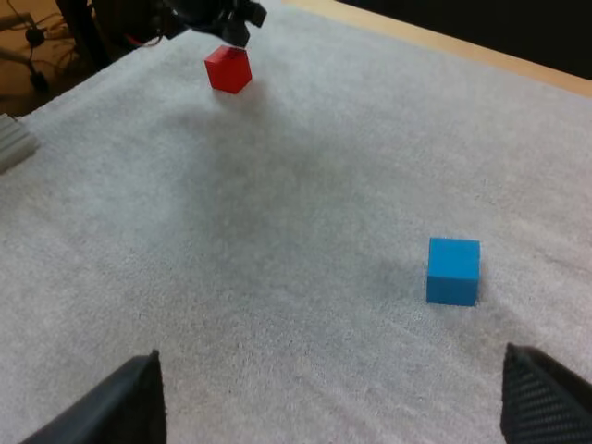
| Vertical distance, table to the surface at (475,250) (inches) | 1.4 |
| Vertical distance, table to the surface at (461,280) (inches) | 1.3 |
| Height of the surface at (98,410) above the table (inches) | 13.2 |
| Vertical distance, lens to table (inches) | 16.2 |
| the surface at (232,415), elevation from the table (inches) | 0.0 |
